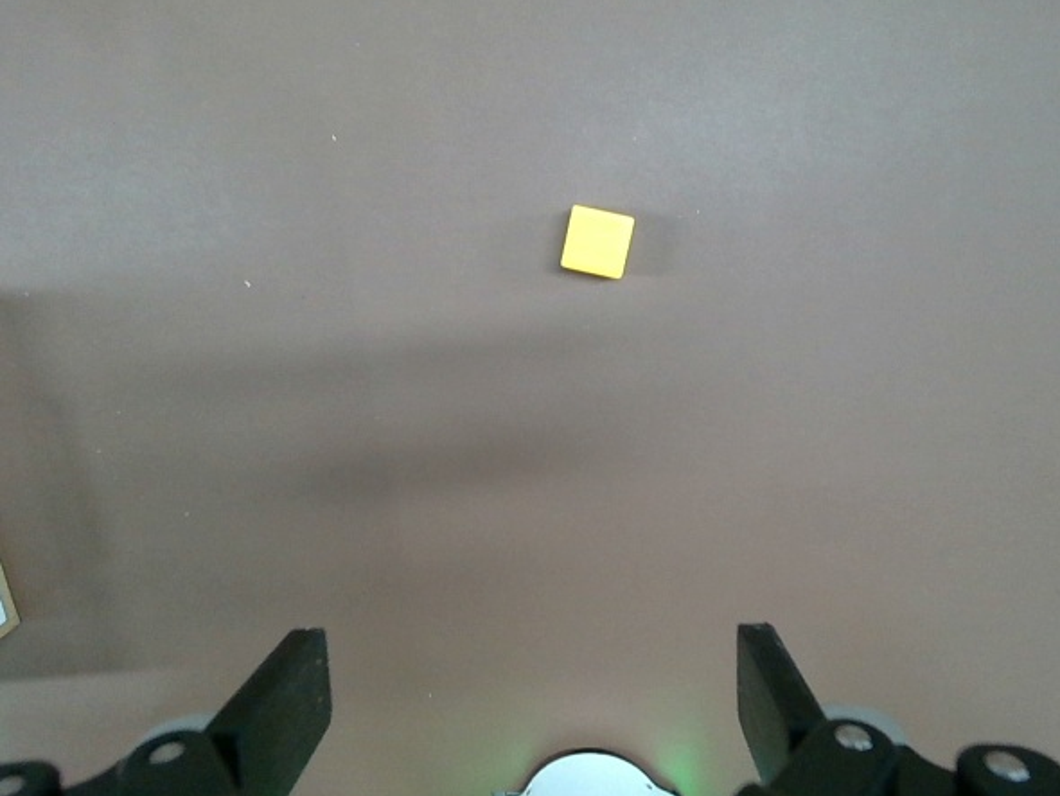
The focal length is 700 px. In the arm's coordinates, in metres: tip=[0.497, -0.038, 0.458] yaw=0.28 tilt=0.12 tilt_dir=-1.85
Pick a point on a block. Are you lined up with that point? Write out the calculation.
Block: pixel (597, 245)
Spot straight below the gripper: (596, 335)
Gap right in the image ~ 0.002 m
Gap up in the image ~ 0.080 m
Image right, in the arm's axes = (cos(yaw), sin(yaw)) = (cos(0.28), sin(0.28)) = (0.961, 0.276)
Image up, in the arm's axes = (-sin(yaw), cos(yaw)) = (-0.276, 0.961)
Move = gap right * image right + gap up * image up = 0.002 * (0.961, 0.276) + 0.080 * (-0.276, 0.961) = (-0.020, 0.077) m
Target = tip + move = (0.497, -0.038) + (-0.020, 0.077) = (0.477, 0.039) m
Distance to move = sqrt((-0.020)**2 + 0.077**2) = 0.080 m
Lined up (within 0.02 m)? 0.080 >= 0.02, so no
